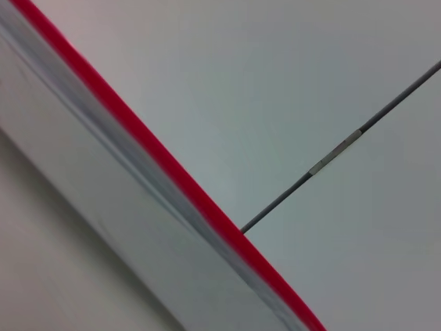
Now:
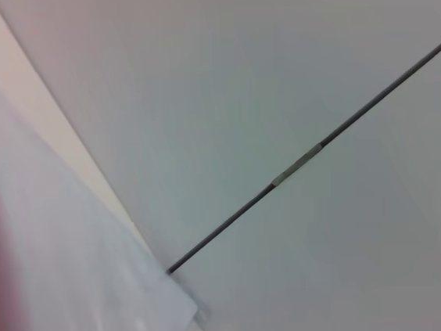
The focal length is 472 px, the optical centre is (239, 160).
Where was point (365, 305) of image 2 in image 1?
[409, 295]
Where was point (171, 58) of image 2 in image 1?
[203, 47]
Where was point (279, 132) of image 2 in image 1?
[315, 119]
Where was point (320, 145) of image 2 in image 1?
[360, 130]
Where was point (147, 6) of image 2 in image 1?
out of view
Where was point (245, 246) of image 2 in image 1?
[283, 236]
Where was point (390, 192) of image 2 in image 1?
[434, 179]
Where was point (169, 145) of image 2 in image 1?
[203, 135]
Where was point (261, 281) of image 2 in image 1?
[300, 271]
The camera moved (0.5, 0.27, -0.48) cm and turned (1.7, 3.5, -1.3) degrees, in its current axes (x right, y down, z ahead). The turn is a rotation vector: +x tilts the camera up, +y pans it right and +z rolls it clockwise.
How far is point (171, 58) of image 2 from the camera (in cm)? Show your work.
Same point in image 1: (203, 47)
Lens distortion: small
Without the rotation = (203, 47) rotated by (-1.7, -3.5, 1.3) degrees = (177, 60)
Disparity in x = 177 - 171 = 6 px, too small to triangulate
Estimated depth ~ 38.9 cm
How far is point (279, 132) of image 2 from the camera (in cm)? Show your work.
Same point in image 1: (315, 119)
Lens distortion: small
Without the rotation = (315, 119) rotated by (-1.7, -3.5, 1.3) degrees = (286, 135)
Disparity in x = 286 - 279 = 7 px, too small to triangulate
Estimated depth ~ 34.5 cm
